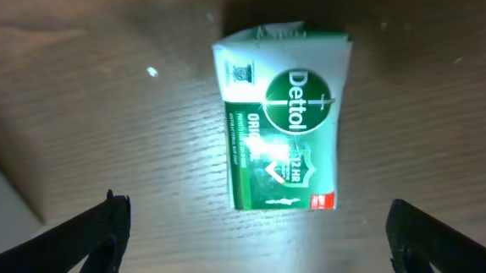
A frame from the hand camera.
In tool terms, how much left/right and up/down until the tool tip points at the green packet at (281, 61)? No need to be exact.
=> 1 cm right and 5 cm up.
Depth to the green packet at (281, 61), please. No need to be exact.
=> 11 cm.
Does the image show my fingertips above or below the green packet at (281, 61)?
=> Below.
